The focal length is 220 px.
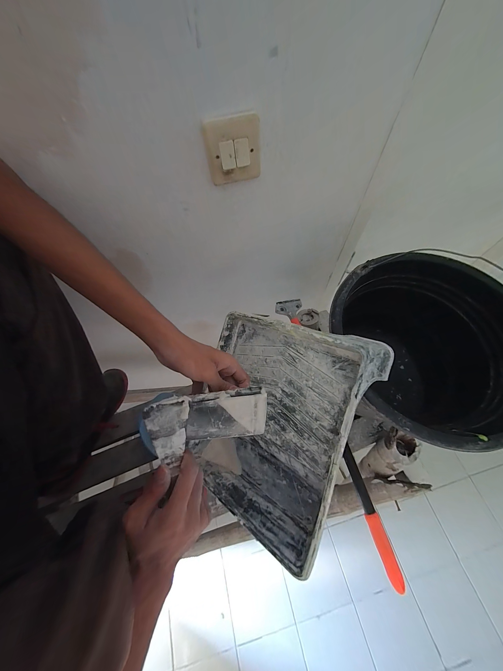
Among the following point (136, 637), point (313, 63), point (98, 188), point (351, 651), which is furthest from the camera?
point (351, 651)

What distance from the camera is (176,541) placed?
0.235 m

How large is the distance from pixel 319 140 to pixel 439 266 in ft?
1.038

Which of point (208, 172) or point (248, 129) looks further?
point (208, 172)

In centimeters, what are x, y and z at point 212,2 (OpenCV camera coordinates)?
(-3.2, -27.6, 18.0)

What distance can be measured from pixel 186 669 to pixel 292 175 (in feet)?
6.568

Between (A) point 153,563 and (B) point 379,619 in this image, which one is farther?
(B) point 379,619

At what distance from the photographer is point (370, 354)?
277 mm

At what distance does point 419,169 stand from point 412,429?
554mm

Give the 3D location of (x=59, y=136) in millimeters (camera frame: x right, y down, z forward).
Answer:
(-242, -251, 275)

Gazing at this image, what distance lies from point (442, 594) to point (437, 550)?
15.7cm

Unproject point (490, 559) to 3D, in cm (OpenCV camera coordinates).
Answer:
(126.4, 118.2, 115.2)

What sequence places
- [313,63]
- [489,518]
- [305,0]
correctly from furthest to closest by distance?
[489,518], [313,63], [305,0]

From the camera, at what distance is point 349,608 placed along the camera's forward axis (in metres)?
1.055

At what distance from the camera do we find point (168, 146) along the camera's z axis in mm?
292

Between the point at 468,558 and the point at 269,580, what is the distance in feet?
3.492

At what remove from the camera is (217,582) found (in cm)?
114.1

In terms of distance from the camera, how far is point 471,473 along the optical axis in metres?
1.298

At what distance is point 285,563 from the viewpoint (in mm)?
317

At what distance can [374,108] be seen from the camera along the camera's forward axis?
0.340 metres

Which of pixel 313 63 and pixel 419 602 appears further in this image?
pixel 419 602

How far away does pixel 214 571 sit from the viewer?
3.808 ft

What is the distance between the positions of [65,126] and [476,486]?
2.163m
